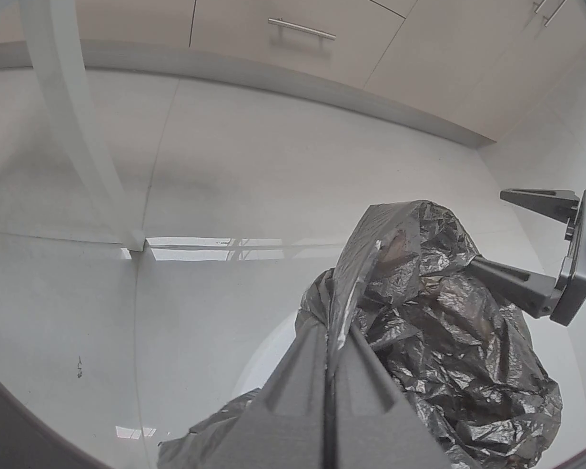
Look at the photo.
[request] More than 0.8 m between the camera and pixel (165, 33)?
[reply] No.
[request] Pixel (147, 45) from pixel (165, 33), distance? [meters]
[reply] 0.067 m.
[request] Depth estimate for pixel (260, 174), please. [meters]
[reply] 0.488 m.
